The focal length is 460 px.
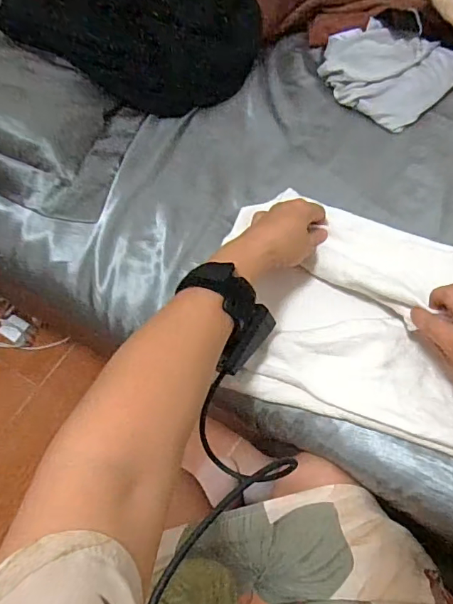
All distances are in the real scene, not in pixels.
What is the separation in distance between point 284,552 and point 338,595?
0.210 ft

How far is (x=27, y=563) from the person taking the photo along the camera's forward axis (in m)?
0.216

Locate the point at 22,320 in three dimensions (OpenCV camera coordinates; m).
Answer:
(-0.473, 0.058, 1.190)

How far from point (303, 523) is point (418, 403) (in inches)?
6.23

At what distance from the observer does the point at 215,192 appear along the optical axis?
58.0cm

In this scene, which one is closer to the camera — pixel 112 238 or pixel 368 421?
pixel 368 421

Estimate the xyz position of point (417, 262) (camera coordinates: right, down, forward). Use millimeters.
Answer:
(200, -39, 465)

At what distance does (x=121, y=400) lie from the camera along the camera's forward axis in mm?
291

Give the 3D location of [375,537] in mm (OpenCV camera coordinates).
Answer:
(138, 220, 388)

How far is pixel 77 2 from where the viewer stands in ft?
2.226

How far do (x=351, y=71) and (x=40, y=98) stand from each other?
37.9cm

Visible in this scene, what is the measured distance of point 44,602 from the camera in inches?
7.75

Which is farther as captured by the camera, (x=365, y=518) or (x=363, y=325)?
(x=363, y=325)

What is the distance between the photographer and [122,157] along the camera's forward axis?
638 mm

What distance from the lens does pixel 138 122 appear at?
665 mm

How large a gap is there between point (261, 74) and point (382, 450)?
20.80 inches

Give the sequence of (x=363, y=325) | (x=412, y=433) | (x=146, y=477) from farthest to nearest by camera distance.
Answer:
(x=363, y=325) → (x=412, y=433) → (x=146, y=477)

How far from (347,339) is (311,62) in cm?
41.7

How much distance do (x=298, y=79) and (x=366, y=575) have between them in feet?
1.988

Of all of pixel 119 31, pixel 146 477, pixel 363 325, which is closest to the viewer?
pixel 146 477

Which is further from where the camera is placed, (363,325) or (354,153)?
(354,153)

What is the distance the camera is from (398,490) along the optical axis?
407 mm

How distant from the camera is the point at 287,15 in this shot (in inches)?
26.95
